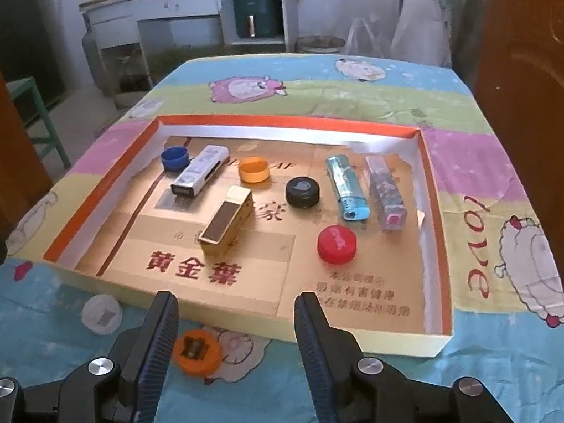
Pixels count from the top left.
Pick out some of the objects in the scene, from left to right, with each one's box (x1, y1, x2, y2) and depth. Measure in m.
1. green stool: [7, 77, 71, 169]; 1.245 m
2. blue bottle cap: [161, 146, 190, 172]; 0.366 m
3. white small box: [170, 145, 229, 198]; 0.313 m
4. orange bottle cap: [173, 329, 223, 377]; 0.198 m
5. orange bottle cap: [238, 157, 270, 183]; 0.326 m
6. black bottle cap: [286, 177, 320, 209]; 0.285 m
7. red bottle cap: [317, 225, 357, 265]; 0.240 m
8. light blue tube: [327, 155, 370, 221]; 0.265 m

